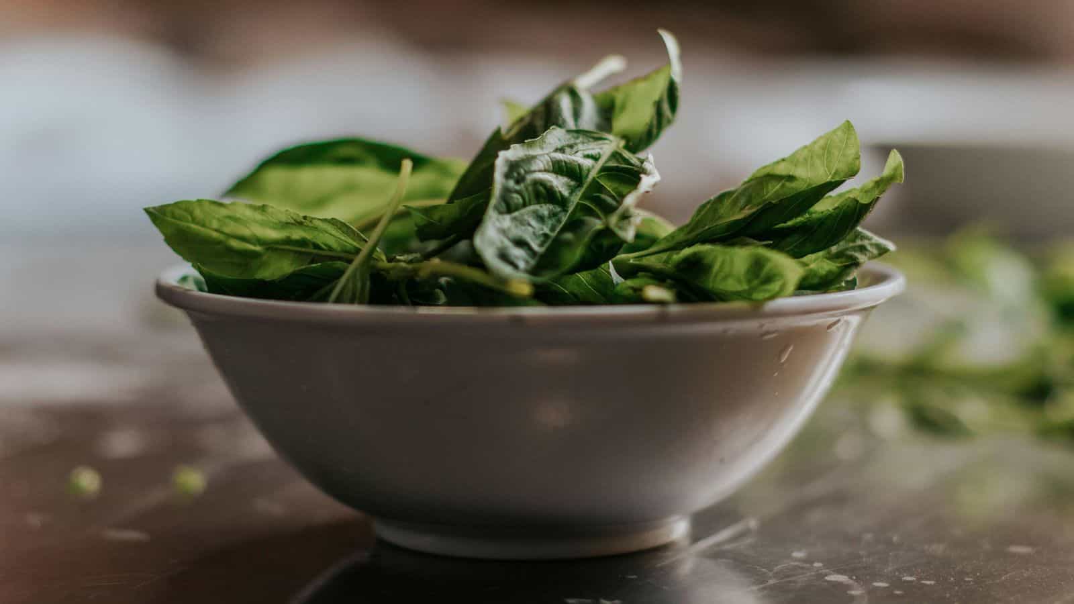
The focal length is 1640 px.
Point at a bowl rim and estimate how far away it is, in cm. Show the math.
Pixel: (542, 316)
Opposite edges: (172, 305), (902, 289)
Apparent size = sqrt((902 - 172)**2 + (305 - 289)**2) = 730 px
True size ~ 14.7 cm
Depth = focal length * true size / apparent size = 1640 * 14.7 / 730 = 33.0 cm
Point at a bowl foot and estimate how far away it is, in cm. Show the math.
Pixel: (531, 539)
Opposite edges: (378, 536), (687, 534)
Apparent size = sqrt((687 - 378)**2 + (536 - 534)**2) = 309 px
True size ~ 7.0 cm
Depth = focal length * true size / apparent size = 1640 * 7.0 / 309 = 37.2 cm
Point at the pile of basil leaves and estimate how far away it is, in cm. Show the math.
Pixel: (533, 214)
Opposite edges: (157, 225), (898, 182)
Apparent size = sqrt((898 - 157)**2 + (225 - 182)**2) = 742 px
True size ~ 16.0 cm
Depth = focal length * true size / apparent size = 1640 * 16.0 / 742 = 35.4 cm
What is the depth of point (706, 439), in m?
0.35
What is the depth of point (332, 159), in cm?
42.7
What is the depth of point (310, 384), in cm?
34.6
